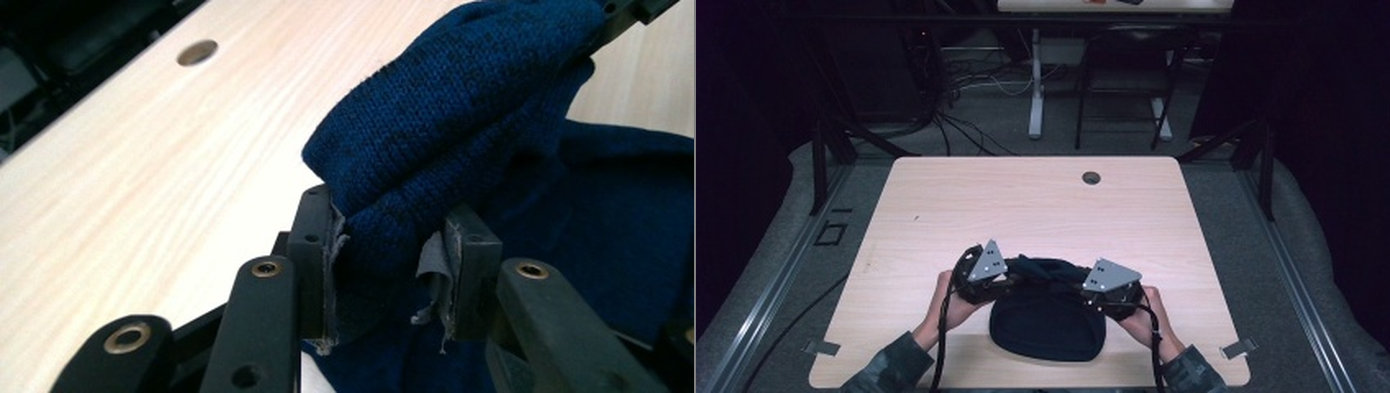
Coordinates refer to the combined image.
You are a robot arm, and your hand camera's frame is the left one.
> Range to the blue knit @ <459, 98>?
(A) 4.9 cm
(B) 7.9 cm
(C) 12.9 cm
(B) 7.9 cm
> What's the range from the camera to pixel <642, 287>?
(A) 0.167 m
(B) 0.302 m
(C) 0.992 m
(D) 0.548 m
(A) 0.167 m
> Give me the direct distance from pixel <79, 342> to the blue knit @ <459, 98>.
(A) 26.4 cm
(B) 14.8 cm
(A) 26.4 cm
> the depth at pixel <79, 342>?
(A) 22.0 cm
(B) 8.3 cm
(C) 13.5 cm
(A) 22.0 cm
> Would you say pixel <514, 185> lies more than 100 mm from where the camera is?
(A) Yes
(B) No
(A) Yes
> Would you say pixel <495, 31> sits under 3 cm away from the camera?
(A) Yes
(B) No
(B) No
